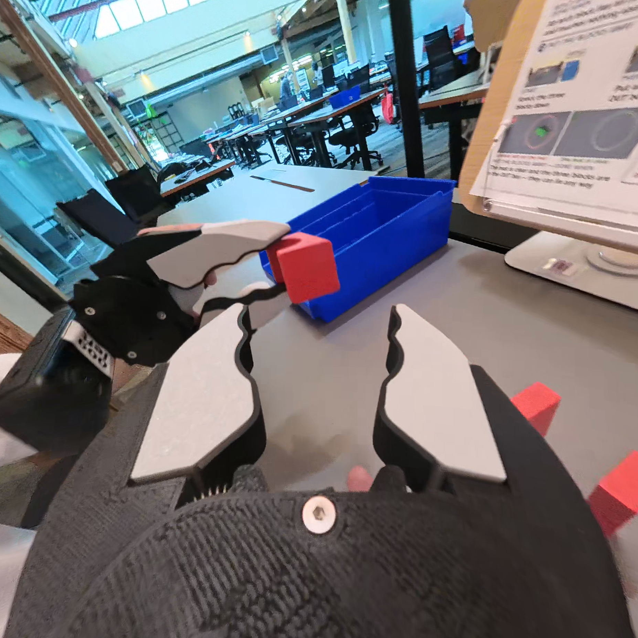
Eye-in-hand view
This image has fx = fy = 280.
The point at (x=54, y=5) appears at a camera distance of 161.2 inches.
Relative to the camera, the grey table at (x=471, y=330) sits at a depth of 13.2 inches.
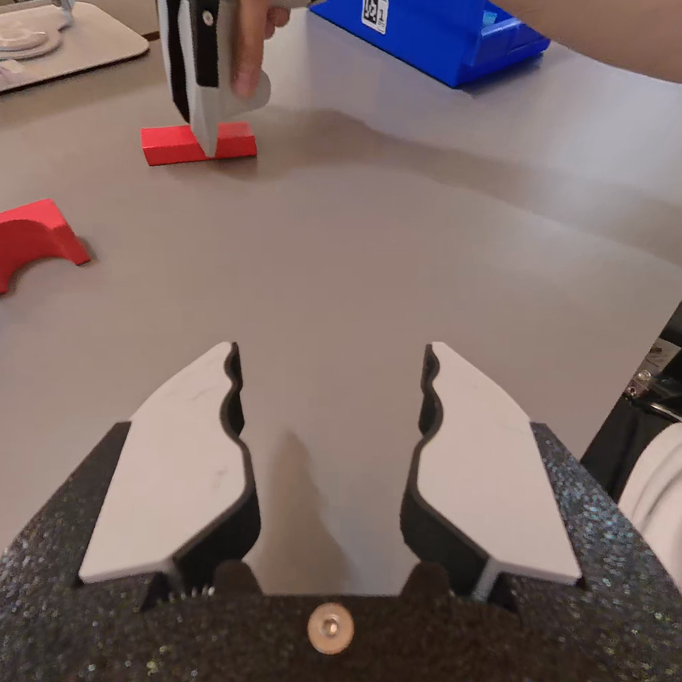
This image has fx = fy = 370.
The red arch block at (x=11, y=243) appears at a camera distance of 9.2 inches.
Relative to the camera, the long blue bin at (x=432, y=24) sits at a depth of 16.5 inches.
